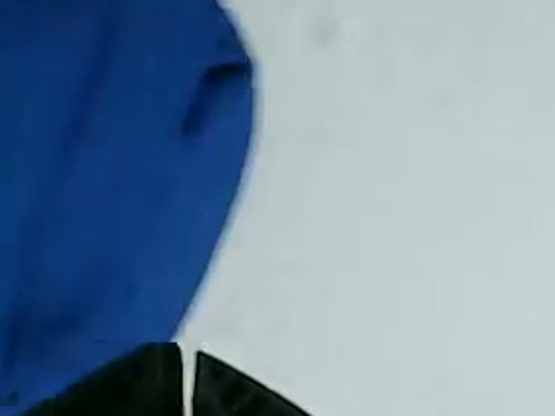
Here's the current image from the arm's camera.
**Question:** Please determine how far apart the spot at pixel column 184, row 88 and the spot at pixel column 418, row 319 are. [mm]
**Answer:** 94 mm

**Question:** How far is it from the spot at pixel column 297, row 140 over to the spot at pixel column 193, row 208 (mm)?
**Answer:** 36 mm

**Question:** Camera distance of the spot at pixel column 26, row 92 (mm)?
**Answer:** 236 mm

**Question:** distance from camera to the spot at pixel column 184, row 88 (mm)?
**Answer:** 248 mm

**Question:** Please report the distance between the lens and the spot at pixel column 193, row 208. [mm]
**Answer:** 248 mm

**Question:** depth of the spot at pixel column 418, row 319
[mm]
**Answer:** 261 mm

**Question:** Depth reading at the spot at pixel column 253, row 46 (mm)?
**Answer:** 256 mm

